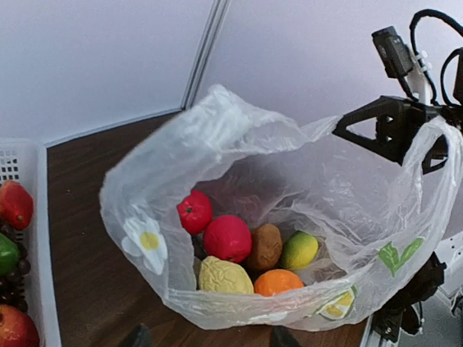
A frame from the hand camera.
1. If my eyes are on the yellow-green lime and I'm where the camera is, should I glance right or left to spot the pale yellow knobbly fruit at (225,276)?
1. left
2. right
1
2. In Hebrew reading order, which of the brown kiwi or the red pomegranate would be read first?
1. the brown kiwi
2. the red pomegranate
1
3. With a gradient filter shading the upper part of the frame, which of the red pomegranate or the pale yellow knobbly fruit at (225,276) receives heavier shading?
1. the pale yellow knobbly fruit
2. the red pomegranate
2
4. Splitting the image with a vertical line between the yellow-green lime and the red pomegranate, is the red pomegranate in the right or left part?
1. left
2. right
1
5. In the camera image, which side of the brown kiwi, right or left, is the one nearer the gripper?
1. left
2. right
1
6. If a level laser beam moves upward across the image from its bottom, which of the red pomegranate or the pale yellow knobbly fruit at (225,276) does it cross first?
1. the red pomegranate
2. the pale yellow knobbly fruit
2
